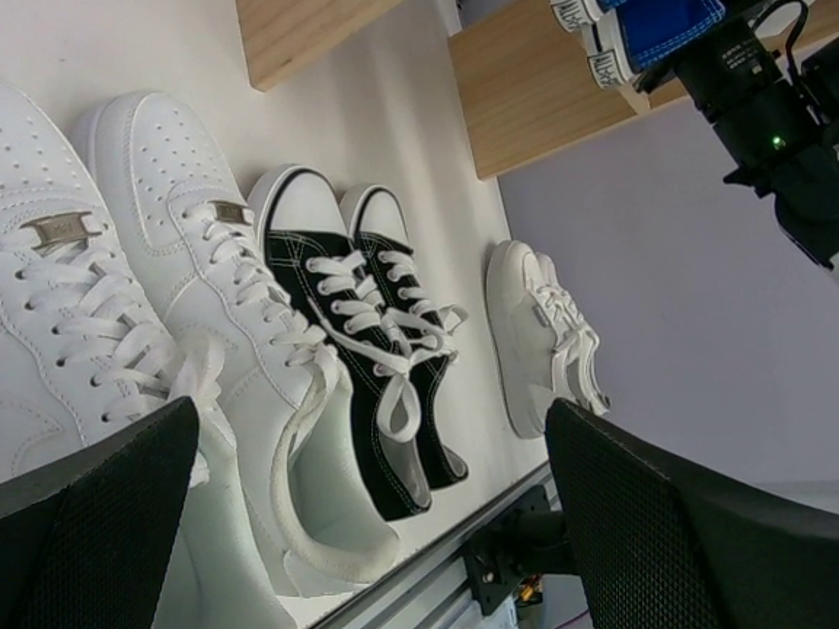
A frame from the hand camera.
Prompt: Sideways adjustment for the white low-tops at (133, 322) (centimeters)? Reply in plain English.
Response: The TCP must translate sideways to align with the white low-tops at (133, 322), by 9cm to the left.

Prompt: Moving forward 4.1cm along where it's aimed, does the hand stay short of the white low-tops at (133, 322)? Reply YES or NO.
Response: YES

